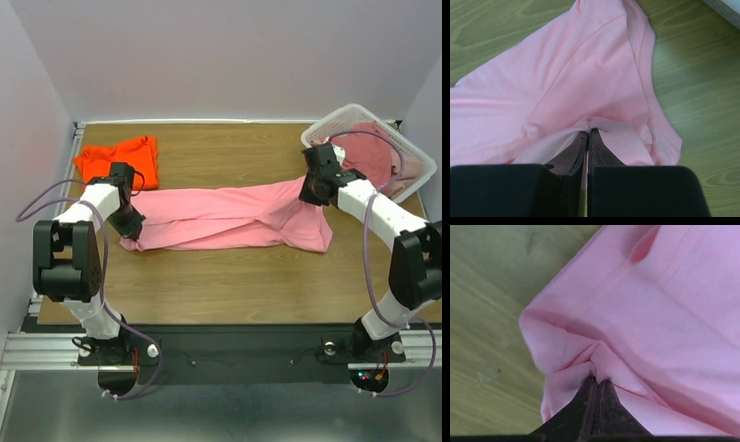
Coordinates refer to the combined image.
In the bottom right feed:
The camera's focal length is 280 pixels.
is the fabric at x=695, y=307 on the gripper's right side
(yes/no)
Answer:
Yes.
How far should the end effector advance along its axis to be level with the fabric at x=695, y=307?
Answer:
1.2 inches.
